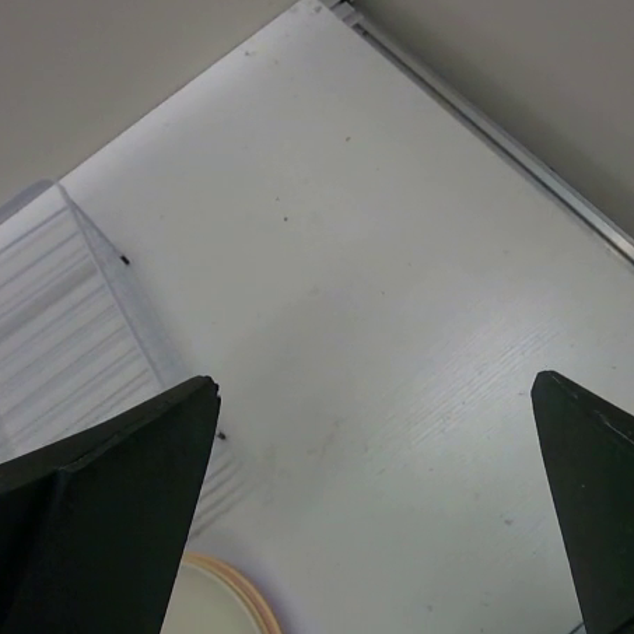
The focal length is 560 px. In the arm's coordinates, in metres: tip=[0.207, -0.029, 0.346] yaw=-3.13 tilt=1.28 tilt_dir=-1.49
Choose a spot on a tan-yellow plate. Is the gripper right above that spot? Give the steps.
Tan-yellow plate: at (217, 610)
Where the gripper would land: (476, 491)
Gap right in the picture ≈ -0.207 m
Gap up in the picture ≈ -0.089 m
Picture right, in the arm's axes = (cos(yaw), sin(yaw)) = (cos(-3.13), sin(-3.13)) = (-1.000, -0.012)
Picture up, in the arm's axes = (-sin(yaw), cos(yaw)) = (0.012, -1.000)
Move = gap right * picture right + gap up * picture up = -0.207 * (-1.000, -0.012) + (-0.089) * (0.012, -1.000) = (0.206, 0.091) m
New position = tip + move = (0.207, -0.029) + (0.206, 0.091) = (0.413, 0.062) m
Length of the move = sqrt(0.206^2 + 0.091^2) = 0.225 m
Lined up (within 0.02 m)? 0.225 >= 0.02, so no
